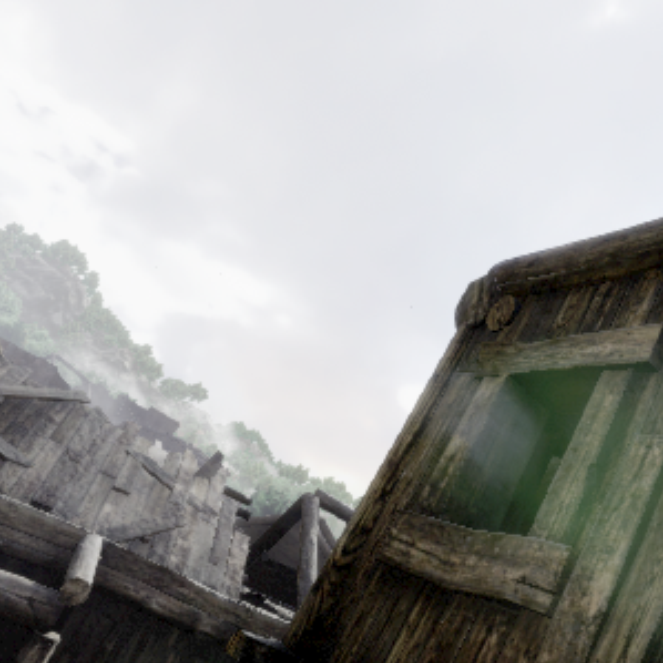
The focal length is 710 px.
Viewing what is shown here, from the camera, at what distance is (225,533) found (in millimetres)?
15911

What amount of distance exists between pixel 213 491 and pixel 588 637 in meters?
15.4

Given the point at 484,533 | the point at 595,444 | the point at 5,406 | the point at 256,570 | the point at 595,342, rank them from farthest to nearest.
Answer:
the point at 256,570 > the point at 5,406 > the point at 595,342 > the point at 484,533 > the point at 595,444

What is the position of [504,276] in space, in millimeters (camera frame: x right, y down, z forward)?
(1168, -354, 4650)

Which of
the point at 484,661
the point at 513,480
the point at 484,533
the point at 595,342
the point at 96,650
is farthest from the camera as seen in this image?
the point at 96,650

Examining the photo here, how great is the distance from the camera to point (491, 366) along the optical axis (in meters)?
4.12

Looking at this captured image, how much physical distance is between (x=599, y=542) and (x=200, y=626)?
39.5 feet

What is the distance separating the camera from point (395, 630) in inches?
134

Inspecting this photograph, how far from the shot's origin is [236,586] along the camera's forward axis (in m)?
14.5

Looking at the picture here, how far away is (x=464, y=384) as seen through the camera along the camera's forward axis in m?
4.35

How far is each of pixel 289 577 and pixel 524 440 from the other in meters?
18.6

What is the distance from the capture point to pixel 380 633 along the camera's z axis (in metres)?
3.49

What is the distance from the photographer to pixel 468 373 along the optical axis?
4.39 m

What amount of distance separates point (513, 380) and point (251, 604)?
13.8m

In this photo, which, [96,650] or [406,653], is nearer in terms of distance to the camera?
[406,653]

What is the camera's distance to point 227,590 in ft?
46.8

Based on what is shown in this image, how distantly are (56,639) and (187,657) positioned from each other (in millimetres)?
3250

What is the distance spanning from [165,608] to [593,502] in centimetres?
1181

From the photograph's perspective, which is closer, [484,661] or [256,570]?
[484,661]

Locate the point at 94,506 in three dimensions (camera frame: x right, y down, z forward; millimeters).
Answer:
(-4642, 3549, 14463)

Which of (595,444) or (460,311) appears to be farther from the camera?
(460,311)

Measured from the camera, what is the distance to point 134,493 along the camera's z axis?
15.5m

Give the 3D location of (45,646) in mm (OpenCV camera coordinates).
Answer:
(-4073, 4588, 10413)
